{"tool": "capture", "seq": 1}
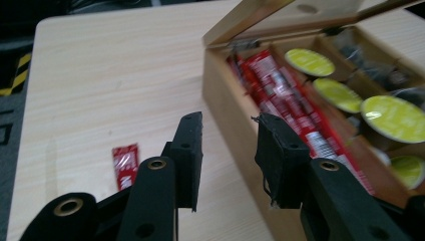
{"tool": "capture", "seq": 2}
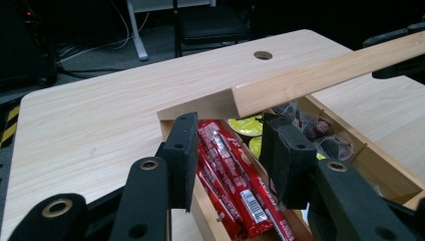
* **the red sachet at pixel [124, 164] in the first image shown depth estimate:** 218 mm
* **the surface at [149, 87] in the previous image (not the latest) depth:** 301 mm
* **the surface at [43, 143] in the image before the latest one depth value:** 234 mm
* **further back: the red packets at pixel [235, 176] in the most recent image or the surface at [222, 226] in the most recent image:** the red packets at pixel [235, 176] in the most recent image
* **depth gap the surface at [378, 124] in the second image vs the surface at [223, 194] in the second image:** 179 mm
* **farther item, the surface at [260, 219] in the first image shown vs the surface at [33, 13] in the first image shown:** the surface at [33, 13] in the first image shown
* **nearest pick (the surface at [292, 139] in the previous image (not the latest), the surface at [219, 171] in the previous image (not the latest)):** the surface at [292, 139] in the previous image (not the latest)
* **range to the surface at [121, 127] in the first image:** 255 mm
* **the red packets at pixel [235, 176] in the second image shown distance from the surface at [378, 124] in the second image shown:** 332 mm
